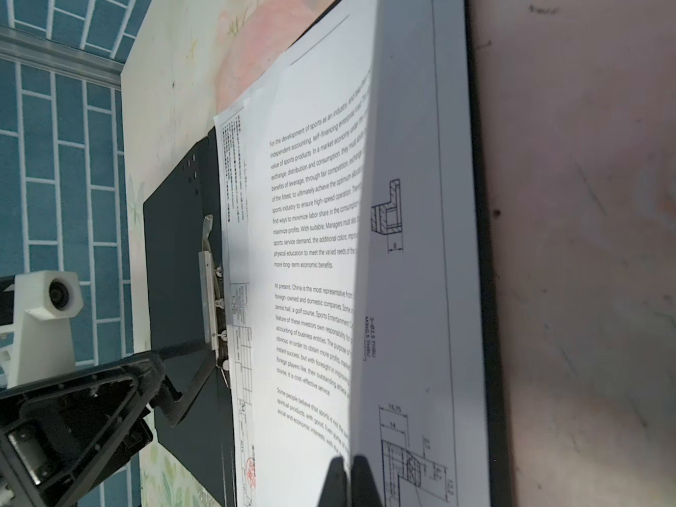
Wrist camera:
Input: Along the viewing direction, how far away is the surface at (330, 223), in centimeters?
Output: Maybe 17.2 centimeters.
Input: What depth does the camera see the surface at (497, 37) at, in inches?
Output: Close to 4.7 inches.
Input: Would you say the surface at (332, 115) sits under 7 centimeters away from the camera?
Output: no
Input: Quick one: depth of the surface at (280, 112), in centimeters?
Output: About 21.3 centimeters.
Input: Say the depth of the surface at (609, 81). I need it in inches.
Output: Depth: 3.8 inches.
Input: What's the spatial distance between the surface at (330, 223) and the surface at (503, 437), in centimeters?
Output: Straight line: 11.1 centimeters.
